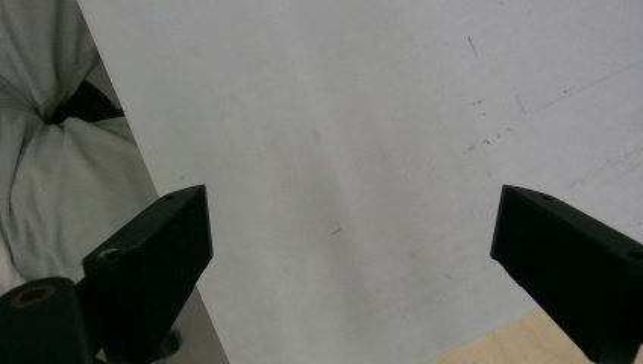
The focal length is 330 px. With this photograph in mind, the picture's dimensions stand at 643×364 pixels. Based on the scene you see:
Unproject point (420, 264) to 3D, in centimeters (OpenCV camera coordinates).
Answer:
(6.5, 5.4, 21.5)

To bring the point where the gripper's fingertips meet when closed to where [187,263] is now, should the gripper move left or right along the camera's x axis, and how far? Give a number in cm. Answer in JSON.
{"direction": "left", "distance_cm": 4.3}

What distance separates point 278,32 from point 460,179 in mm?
157

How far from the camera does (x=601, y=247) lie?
0.216 ft

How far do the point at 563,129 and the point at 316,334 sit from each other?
0.702ft

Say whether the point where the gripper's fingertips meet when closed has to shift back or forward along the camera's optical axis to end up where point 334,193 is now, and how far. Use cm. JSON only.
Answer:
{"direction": "forward", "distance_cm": 10.5}

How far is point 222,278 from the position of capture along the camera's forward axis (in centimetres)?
21.5

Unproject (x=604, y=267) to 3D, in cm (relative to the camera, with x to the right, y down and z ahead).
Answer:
(5.7, 1.7, 6.5)

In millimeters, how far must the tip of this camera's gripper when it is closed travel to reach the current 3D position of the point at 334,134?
114

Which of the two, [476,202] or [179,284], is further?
[476,202]

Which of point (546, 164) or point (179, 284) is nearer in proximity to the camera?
point (179, 284)

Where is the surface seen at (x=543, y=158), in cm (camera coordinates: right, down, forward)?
(14.9, -1.6, 21.9)

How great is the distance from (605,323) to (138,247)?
0.094 metres

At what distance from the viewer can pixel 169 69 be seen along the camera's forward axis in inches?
8.73

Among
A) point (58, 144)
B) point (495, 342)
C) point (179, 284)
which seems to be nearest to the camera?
point (179, 284)

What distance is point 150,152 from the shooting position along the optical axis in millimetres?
219

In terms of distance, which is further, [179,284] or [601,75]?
[601,75]

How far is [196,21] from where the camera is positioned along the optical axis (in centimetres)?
22.3

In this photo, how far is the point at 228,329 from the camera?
0.699ft

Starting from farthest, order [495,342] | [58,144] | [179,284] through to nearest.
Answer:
[58,144] → [495,342] → [179,284]

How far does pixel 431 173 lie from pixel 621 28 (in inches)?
6.51

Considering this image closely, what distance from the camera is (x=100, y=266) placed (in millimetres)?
59

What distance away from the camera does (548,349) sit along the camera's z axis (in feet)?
0.696

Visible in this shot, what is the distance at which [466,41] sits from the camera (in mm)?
224

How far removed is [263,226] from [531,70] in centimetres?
21.0

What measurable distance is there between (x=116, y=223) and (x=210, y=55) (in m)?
0.220

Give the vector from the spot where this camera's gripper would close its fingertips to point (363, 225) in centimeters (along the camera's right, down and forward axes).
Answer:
(1.9, 2.2, 10.4)
